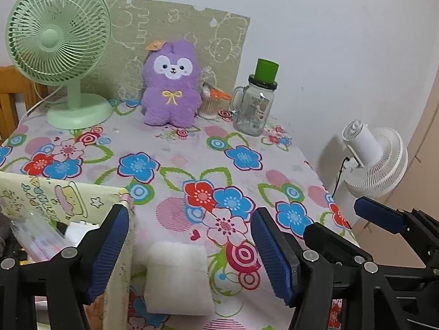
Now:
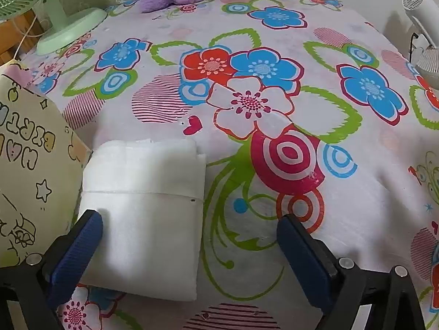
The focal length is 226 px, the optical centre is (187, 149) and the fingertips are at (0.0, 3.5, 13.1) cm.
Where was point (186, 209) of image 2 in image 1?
[203, 276]
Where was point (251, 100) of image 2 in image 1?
[225, 224]
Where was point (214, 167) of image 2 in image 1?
[209, 258]
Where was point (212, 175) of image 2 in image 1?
[208, 262]
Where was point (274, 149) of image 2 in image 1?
[237, 252]
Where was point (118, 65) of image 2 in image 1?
[137, 177]
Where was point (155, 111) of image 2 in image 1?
[172, 223]
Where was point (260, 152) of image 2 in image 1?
[230, 253]
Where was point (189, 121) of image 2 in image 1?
[193, 232]
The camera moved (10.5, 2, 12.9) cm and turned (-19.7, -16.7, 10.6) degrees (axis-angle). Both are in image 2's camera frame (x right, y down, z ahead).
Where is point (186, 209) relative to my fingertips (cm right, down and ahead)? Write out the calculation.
Match in image 1: (203, 276)
Lens distortion: large, but it has little effect on this depth
Corrected for the turn = (203, 276) rotated by (19.7, 16.7, -10.6) degrees = (282, 182)
Parallax in x = 282 - 186 = 96 px
Pixels from centre = 282 - 187 = 95 px
Depth = (focal length * move right - pixels from centre * move ahead) / parallax = (226 * 10.5 - 95 * 12.9) / 96 = (2373 - 1225.5) / 96 = 1147.5 / 96 = 12.0 cm
Right of the camera = (x - centre x) * depth / focal length = (186 - 187) * 12.0 / 226 = -0.1 cm
Down from the camera = (y - centre y) * depth / focal length = (209 - 149) * 12.0 / 226 = 3.2 cm
From the fingertips = (right, down, depth) - fingertips = (-0.1, 3.2, 12.0) - (0.0, 3.5, 13.1) = (-0.1, -0.3, -1.1) cm
Between the fingers? yes
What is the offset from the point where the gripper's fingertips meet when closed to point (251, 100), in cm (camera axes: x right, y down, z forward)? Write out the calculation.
Match in image 1: (225, 224)
Lens distortion: small
Corrected for the turn = (225, 224) rotated by (19.7, 16.7, -10.6) degrees = (302, 132)
Parallax in x = 302 - 251 = 51 px
Pixels from centre = 302 - 187 = 115 px
Depth = (focal length * move right - pixels from centre * move ahead) / parallax = (226 * 10.5 - 115 * 12.9) / 51 = (2373 - 1483.5) / 51 = 889.5 / 51 = 17.4 cm
Right of the camera ~ 5.1 cm
Down from the camera ~ -4.0 cm
From the fingertips = (right, down, depth) - fingertips = (5.1, -4.0, 17.4) - (0.0, 3.5, 13.1) = (5.1, -7.5, 4.3) cm
Between the fingers? no
